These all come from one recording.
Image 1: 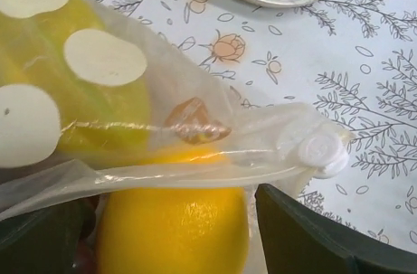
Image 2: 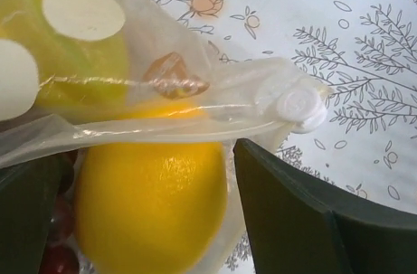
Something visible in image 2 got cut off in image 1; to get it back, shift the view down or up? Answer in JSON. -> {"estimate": "down"}
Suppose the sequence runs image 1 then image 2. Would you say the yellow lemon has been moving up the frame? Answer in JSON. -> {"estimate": "yes"}
